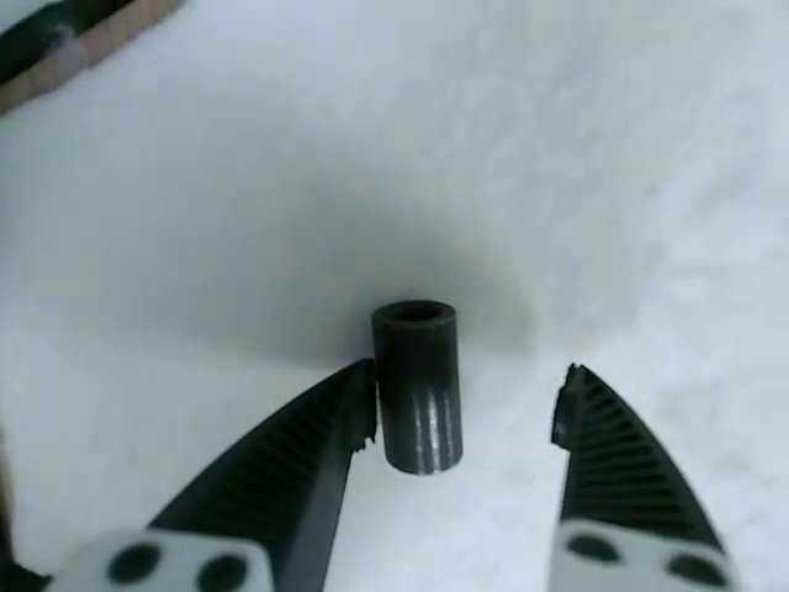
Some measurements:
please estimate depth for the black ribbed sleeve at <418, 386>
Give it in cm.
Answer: roughly 12.2 centimetres
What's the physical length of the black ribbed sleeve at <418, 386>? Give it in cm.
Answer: roughly 4.0 centimetres
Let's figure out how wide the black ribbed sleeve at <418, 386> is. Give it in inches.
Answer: roughly 0.7 inches
